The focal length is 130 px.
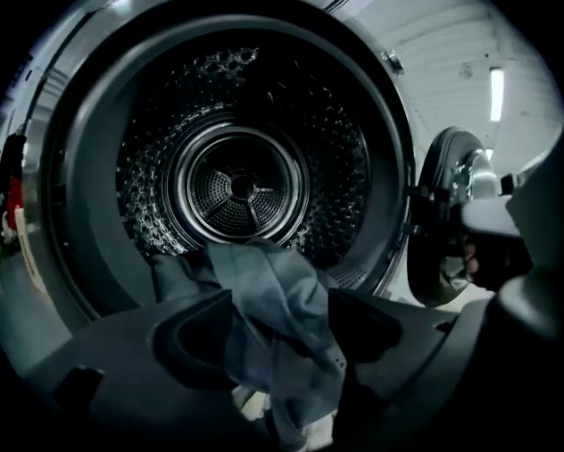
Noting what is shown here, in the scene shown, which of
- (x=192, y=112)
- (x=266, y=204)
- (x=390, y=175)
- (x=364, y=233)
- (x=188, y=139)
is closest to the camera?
(x=390, y=175)

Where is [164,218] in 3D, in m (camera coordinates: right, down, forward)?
(-0.412, -0.026, 0.385)

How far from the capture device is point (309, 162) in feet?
1.795

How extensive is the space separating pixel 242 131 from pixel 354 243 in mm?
547

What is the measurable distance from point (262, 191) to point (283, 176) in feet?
0.383

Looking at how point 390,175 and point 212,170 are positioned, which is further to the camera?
point 212,170

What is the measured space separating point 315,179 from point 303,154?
119 mm

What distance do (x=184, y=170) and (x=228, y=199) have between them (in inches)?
8.04

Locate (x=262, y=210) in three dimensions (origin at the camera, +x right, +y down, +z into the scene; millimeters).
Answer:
(-84, -68, 582)

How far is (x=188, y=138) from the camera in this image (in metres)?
0.373

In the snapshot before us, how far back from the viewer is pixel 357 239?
267 millimetres

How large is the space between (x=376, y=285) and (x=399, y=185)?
0.184m

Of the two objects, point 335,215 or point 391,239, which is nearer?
point 391,239

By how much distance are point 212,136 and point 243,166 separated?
0.547ft

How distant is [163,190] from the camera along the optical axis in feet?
1.224

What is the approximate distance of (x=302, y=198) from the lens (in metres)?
0.599

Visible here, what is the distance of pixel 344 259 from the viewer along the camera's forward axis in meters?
0.260

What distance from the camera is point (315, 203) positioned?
22.32 inches

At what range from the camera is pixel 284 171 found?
1.884 feet

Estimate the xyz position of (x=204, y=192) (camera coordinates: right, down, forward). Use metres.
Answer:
(-0.298, -0.130, 0.472)

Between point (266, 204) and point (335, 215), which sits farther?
point (266, 204)

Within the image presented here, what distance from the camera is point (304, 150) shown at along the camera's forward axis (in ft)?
1.737

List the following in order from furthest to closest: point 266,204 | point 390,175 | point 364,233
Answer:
point 266,204, point 364,233, point 390,175
